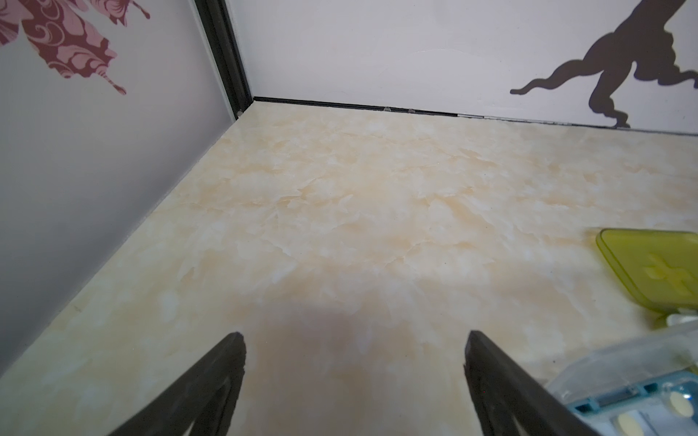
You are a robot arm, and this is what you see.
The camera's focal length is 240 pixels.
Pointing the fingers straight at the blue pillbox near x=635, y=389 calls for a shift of 6.5 inches to the right and 2.4 inches down.
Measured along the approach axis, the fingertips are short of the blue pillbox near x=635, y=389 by 0.8 inches.
